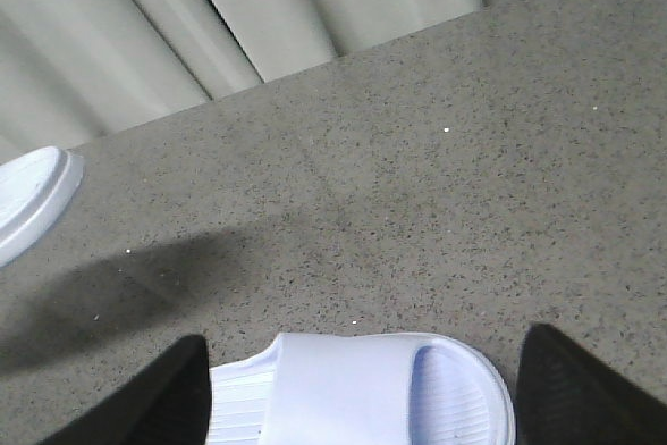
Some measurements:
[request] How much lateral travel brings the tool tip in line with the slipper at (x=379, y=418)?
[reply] right by 0.3 inches
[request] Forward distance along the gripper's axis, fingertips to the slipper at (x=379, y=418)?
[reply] ~5.0 inches
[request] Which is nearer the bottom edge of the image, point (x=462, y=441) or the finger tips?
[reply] point (x=462, y=441)
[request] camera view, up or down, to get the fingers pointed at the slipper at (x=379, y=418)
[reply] down
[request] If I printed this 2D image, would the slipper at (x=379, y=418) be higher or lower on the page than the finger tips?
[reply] lower
